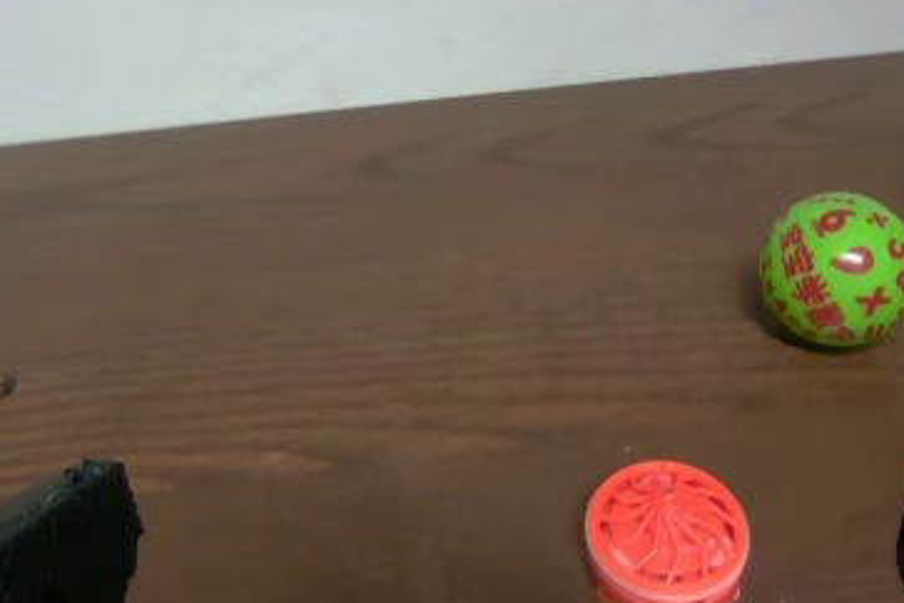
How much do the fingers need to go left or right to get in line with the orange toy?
Right: 5.3 cm.
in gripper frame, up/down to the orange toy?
Down: 12.9 cm.
